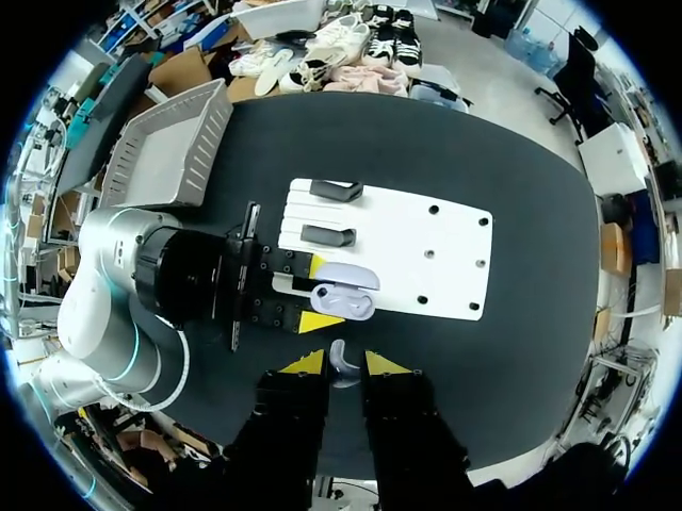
[INFO] sensor-to-spot at (436,204) distance (inches): 11.2
[INFO] estimated depth of the single lavender case at (343,303) (inches): 6.6
[INFO] the spot at (519,197) camera depth (inches): 11.1
[INFO] straight-line distance the single lavender case at (343,303) to the spot at (182,171) (inches): 11.6
[INFO] estimated depth of the spot at (265,101) (inches): 12.5
[INFO] true distance the spot at (265,101) to the spot at (436,204) (inches): 14.0
[INFO] depth at the spot at (182,171) (inches): 9.4
[INFO] extra depth of the spot at (362,458) over the spot at (252,295) (inches): 4.4
